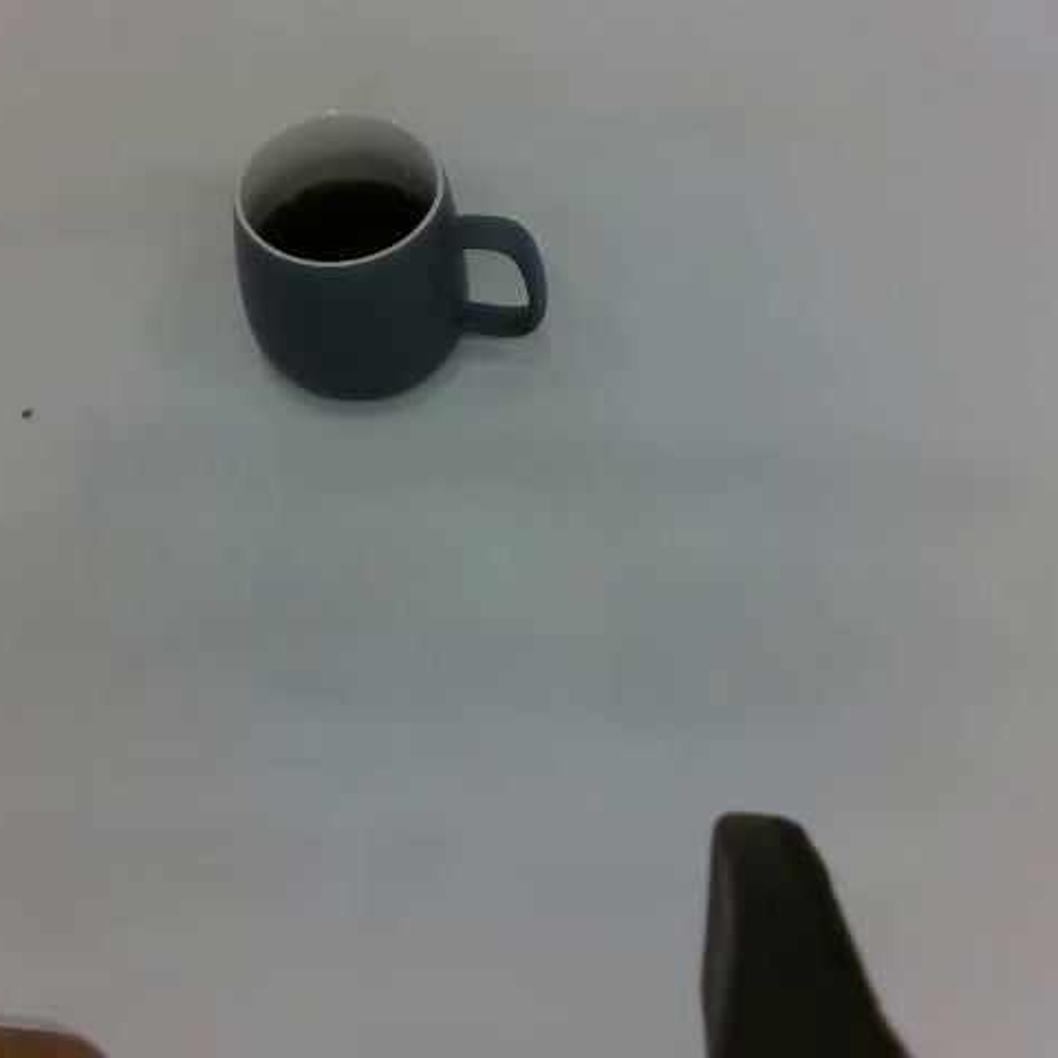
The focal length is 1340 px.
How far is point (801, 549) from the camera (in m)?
0.48
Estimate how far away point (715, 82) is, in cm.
58.7
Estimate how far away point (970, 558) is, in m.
0.48
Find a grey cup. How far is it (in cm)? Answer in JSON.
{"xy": [349, 276], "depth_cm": 45.7}
